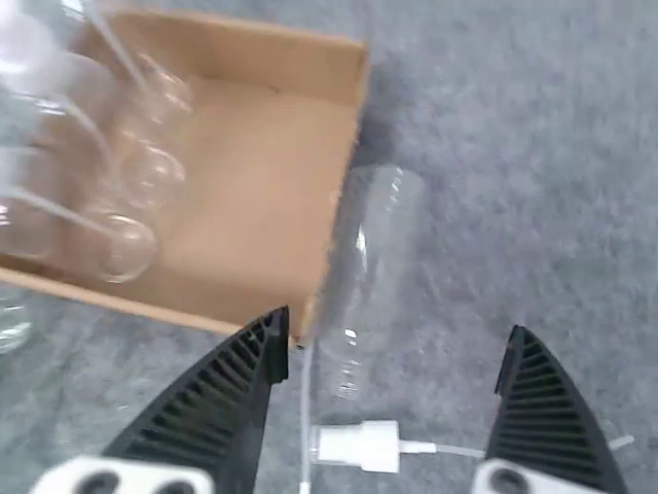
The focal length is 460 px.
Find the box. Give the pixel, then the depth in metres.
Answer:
(268, 190), 0.278 metres

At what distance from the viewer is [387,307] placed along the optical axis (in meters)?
0.253

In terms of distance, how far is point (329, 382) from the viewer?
9.50 inches

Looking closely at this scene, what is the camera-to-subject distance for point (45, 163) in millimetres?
244

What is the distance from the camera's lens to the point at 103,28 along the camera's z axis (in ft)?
0.856

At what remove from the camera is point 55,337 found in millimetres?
256

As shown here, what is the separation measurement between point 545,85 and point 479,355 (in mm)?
180

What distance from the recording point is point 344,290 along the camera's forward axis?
25.6cm

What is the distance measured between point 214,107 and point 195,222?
0.259 ft

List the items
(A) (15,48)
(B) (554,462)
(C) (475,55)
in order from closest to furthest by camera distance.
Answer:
1. (B) (554,462)
2. (A) (15,48)
3. (C) (475,55)

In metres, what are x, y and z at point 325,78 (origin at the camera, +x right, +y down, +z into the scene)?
(-0.008, -0.099, 0.272)

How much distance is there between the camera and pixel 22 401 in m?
0.245

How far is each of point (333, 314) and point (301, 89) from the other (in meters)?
0.141

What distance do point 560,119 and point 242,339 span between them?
0.854ft

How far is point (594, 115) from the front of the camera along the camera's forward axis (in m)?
0.292

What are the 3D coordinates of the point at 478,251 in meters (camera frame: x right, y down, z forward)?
(0.079, 0.002, 0.264)

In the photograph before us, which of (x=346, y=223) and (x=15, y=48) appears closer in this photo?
(x=15, y=48)

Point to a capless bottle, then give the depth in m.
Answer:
(364, 269), 0.259 m

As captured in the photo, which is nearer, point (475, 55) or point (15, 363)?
point (15, 363)
